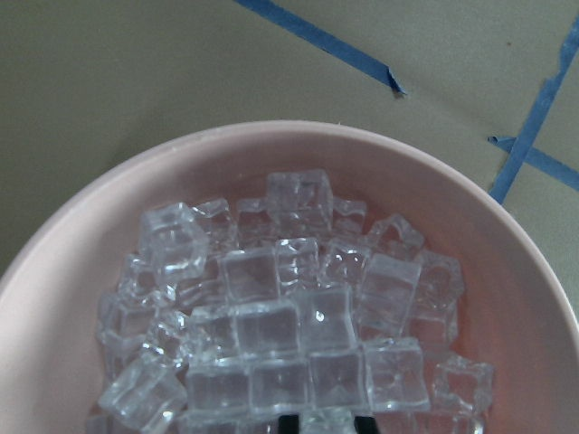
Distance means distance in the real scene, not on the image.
- So how far is the spot at pixel (516, 358) from the spot at pixel (86, 339)? Round it. Tell me briefly.
- My estimate is 17cm.
- So how far is the spot at pixel (210, 106) from the spot at pixel (213, 406)? Round it. Tell me briefly.
- My estimate is 15cm.
- So how far is the spot at pixel (118, 383) from the spot at pixel (331, 213)? Round it. Tell me briefly.
- My estimate is 11cm.
- Which lies at a shorter distance from the camera: the spot at pixel (331, 213) or the spot at pixel (210, 106)? Tell me briefly.
- The spot at pixel (331, 213), it seems.
- Is the spot at pixel (288, 396) less than 7cm away from where the picture was taken? Write 1 for yes and 0 for no.
- 0
